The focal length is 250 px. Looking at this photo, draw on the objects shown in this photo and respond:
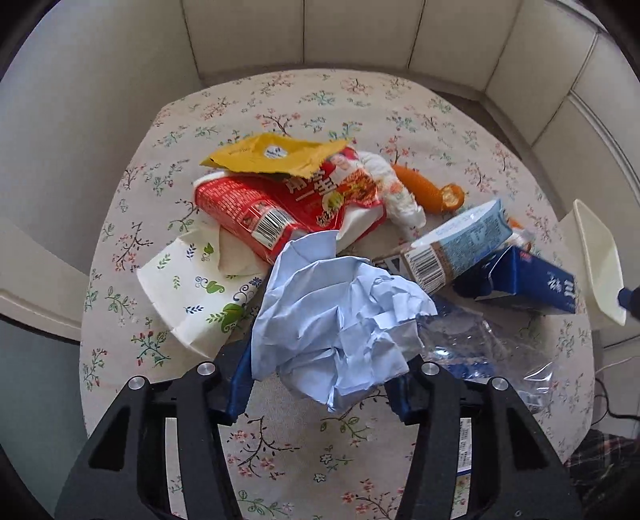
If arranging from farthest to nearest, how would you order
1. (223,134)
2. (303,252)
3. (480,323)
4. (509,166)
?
(509,166) > (223,134) > (480,323) > (303,252)

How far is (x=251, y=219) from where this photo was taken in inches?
5.35

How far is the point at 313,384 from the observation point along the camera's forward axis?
0.260 ft

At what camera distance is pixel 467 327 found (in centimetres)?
17.5

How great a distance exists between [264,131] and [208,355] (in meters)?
0.229

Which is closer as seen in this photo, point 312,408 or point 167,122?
point 312,408

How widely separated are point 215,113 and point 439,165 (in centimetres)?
29.1

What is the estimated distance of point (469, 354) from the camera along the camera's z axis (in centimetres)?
16.5

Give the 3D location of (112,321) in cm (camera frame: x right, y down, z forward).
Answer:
(-19.1, 5.5, 16.2)

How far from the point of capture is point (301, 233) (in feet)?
0.442

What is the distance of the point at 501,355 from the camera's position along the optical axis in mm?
164

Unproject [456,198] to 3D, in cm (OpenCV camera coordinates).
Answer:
(13.2, -6.1, 20.7)

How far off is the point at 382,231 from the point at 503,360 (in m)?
0.165

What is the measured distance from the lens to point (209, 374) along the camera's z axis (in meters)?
0.069

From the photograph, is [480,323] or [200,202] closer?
[200,202]

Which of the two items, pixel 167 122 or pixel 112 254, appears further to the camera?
pixel 167 122

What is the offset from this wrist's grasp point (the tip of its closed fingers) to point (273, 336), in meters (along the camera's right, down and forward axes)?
(-0.015, -0.010, -0.051)

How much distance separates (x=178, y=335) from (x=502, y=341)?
253mm

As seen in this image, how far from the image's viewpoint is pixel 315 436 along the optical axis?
141 millimetres

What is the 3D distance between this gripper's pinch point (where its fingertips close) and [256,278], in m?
0.054

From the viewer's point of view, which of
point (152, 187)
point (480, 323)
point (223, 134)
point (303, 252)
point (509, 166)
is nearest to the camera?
point (303, 252)

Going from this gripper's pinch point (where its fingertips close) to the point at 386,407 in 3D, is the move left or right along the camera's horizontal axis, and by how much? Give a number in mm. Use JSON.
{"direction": "right", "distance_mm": 48}

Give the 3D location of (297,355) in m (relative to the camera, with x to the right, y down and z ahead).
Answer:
(-0.008, 0.033, 0.082)

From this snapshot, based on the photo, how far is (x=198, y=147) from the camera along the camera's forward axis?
23.6cm

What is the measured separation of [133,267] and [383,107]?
345mm

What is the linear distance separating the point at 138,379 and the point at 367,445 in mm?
154

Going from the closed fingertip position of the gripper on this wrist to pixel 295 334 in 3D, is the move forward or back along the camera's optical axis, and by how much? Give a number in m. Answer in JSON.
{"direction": "back", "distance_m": 0.049}
